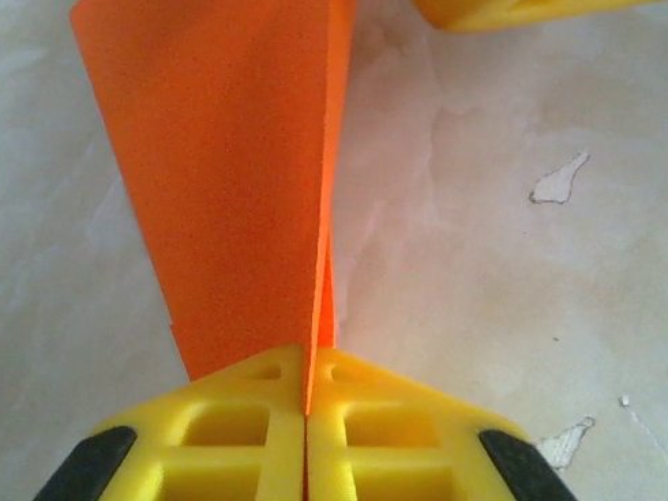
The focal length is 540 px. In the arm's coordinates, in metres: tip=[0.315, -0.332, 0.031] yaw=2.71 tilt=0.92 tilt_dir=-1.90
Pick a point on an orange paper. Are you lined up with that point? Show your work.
Orange paper: at (217, 41)
Where the gripper would land if it went straight down: (319, 383)
Offset right in the picture ≈ -0.027 m
Offset up in the picture ≈ 0.087 m
Picture right, in the arm's axes = (cos(yaw), sin(yaw)) = (cos(2.71), sin(2.71)) = (-0.908, 0.418)
Picture up, in the arm's axes = (-sin(yaw), cos(yaw)) = (-0.418, -0.908)
Move = offset right × picture right + offset up × picture up = -0.027 × (-0.908, 0.418) + 0.087 × (-0.418, -0.908) = (-0.012, -0.090) m
Goal = tip + move = (0.315, -0.332) + (-0.012, -0.090) = (0.303, -0.422) m
Distance to move = √((-0.012)² + (-0.090)²) = 0.091 m
Lined up (within 0.02 m)? 0.091 ≥ 0.02, so no
